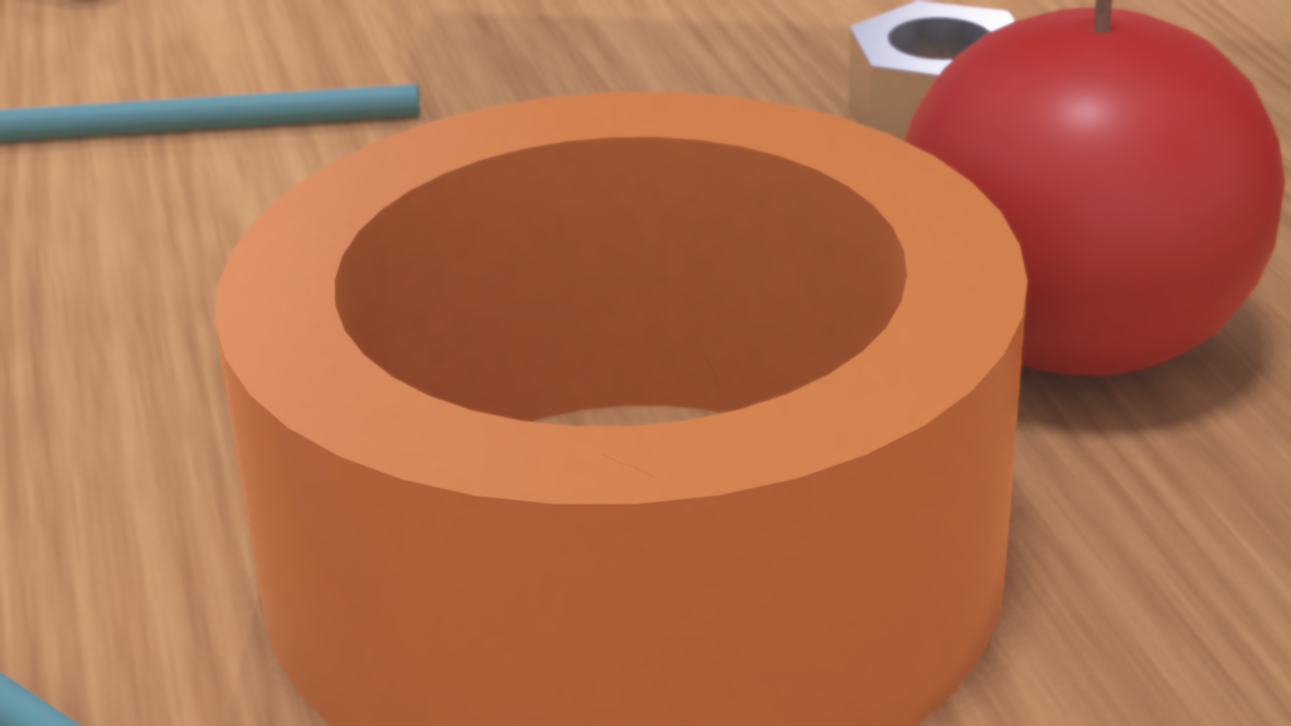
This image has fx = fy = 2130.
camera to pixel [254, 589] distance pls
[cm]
Depth: 30.6 cm.

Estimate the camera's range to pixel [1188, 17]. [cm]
Looks like 46.2 cm.

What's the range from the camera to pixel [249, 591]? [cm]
30.5 cm.

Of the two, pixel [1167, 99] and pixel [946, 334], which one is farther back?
The farther one is pixel [1167, 99].

